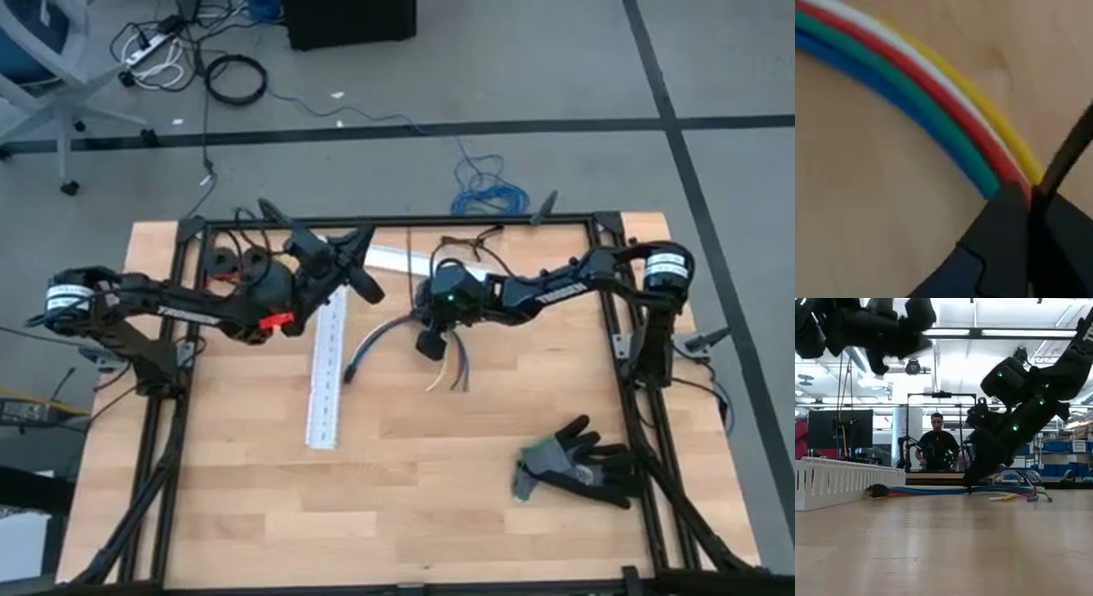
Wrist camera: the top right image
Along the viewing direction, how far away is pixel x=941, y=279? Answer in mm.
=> The depth is 66 mm.
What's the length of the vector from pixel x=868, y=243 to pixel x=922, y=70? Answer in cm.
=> Around 4.5 cm, point to point.
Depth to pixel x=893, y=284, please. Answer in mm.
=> 115 mm from the camera.
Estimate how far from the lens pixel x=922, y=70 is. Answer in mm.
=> Pixel x=922, y=70 sits about 127 mm away.
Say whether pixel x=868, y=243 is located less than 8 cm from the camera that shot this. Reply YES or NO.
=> NO.
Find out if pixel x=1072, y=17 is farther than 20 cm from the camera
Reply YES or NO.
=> NO.
